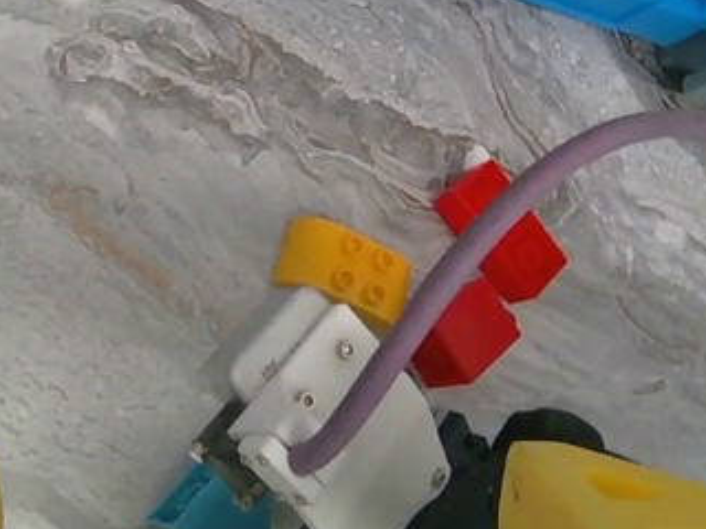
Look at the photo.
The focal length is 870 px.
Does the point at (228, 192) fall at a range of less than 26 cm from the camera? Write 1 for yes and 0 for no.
0
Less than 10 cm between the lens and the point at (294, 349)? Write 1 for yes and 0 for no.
0
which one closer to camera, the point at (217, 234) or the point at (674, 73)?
The point at (217, 234)
